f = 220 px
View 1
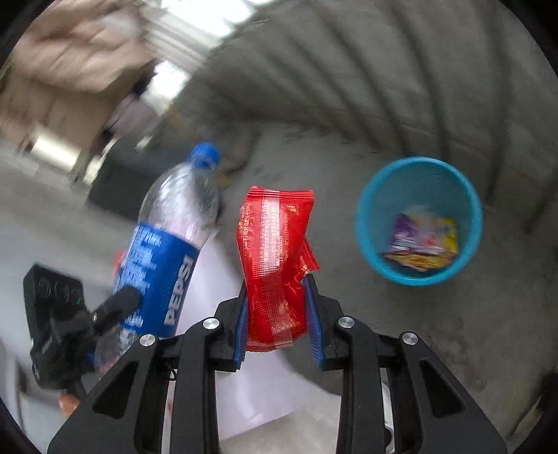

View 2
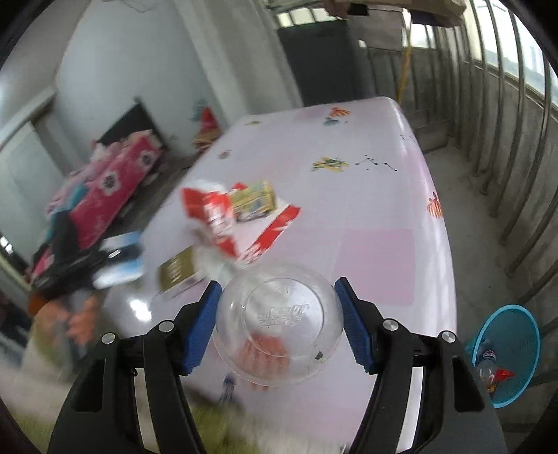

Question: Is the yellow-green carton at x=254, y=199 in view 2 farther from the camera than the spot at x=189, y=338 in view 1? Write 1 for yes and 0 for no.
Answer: 1

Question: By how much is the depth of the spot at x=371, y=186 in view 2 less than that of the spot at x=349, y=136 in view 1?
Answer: 0.486m

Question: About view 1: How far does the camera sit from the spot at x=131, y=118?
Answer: ~1.021m

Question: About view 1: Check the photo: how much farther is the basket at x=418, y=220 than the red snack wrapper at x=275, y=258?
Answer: ~0.316m

